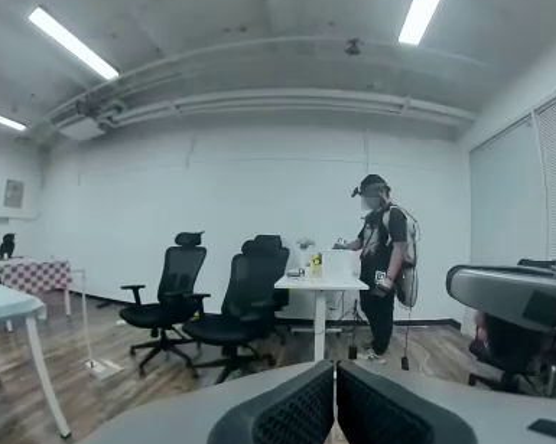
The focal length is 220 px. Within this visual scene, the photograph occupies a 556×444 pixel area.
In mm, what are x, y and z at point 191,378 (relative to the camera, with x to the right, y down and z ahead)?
(-705, 1120, 1382)

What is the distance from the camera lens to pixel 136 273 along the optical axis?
2956 millimetres

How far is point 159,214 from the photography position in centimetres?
298.5

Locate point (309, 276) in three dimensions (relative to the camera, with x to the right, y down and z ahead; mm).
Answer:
(234, 412, 1613)

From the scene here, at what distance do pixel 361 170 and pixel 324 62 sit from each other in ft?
4.663

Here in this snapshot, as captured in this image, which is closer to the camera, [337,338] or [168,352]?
[168,352]

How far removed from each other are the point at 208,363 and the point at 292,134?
2640 mm

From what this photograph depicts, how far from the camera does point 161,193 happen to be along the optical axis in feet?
9.919

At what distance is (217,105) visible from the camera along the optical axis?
2616 mm

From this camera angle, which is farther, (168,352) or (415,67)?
(415,67)

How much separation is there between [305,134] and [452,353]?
303.0cm

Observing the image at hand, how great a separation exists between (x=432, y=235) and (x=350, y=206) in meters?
1.116

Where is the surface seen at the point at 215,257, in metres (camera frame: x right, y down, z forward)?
(-0.788, 0.430, 2.764)

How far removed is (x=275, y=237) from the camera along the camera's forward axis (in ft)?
8.277

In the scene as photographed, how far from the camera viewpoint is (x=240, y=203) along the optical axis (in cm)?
278.2

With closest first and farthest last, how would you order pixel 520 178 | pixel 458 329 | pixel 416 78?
1. pixel 520 178
2. pixel 458 329
3. pixel 416 78

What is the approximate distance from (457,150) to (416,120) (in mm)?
703

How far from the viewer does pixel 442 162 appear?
233.1 cm

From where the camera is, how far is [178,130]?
312.5 cm

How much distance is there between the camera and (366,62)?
2181mm

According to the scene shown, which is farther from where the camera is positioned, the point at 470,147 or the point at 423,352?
the point at 470,147

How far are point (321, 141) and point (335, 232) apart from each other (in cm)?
117.6

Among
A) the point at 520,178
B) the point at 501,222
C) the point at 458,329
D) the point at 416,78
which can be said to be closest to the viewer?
the point at 520,178
